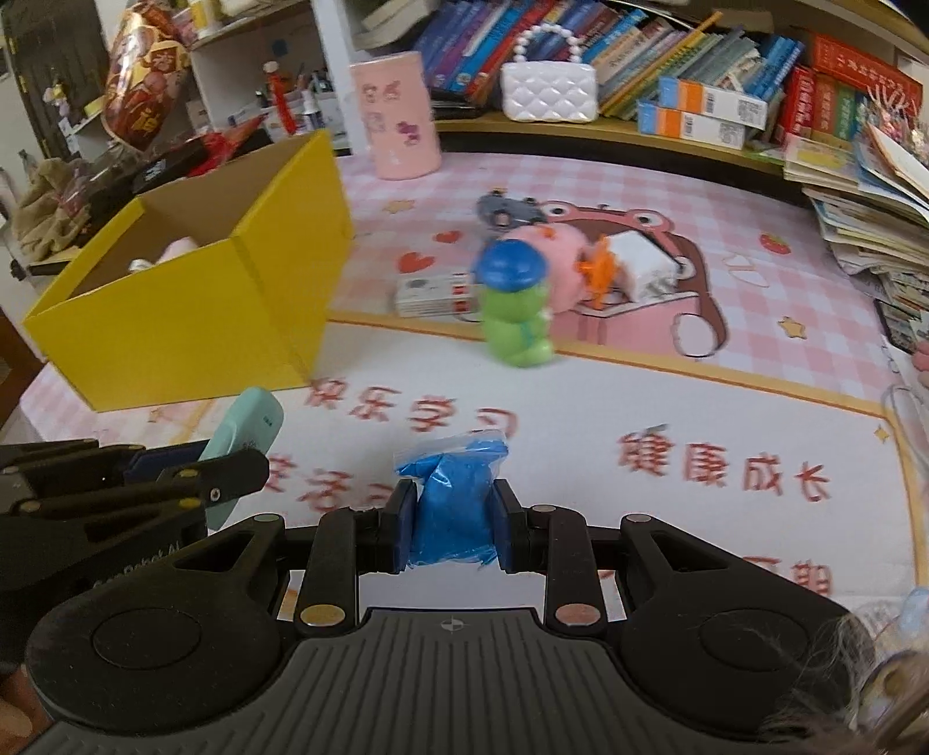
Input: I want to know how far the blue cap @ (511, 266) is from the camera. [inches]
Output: 8.7 in
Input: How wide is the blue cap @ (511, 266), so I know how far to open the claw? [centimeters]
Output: 3.7 cm
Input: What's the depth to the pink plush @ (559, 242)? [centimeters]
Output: 26.7 cm
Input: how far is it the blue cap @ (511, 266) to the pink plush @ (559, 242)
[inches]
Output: 2.6 in
